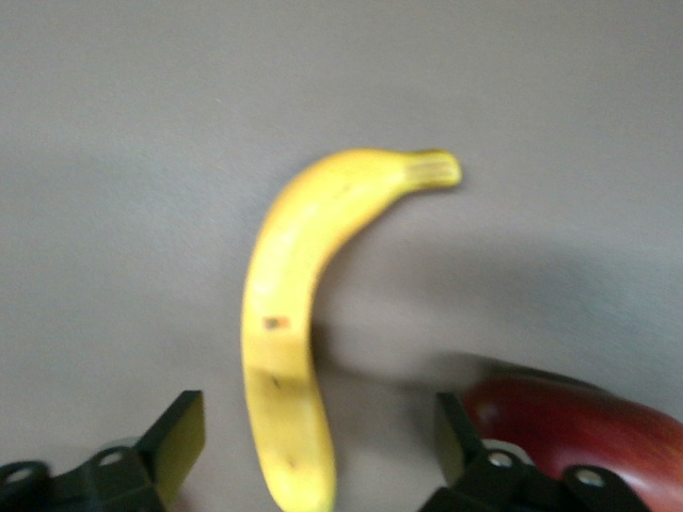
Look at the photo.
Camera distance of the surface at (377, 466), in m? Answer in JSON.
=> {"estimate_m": 0.219}
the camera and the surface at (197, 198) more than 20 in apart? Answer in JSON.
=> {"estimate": false}
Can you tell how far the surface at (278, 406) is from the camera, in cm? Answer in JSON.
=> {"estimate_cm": 18.7}
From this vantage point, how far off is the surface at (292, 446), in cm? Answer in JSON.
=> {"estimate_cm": 18.9}
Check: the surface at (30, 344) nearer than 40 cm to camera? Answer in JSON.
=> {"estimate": true}
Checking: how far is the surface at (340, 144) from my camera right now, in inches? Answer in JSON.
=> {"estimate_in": 8.6}
